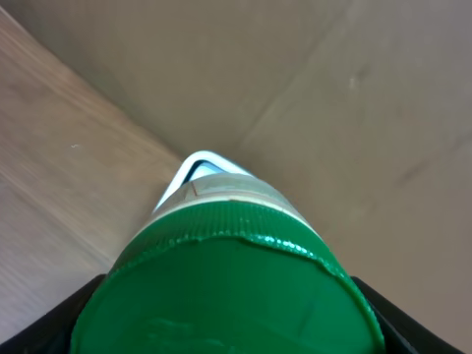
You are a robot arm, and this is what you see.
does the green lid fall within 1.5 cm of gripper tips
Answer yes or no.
No
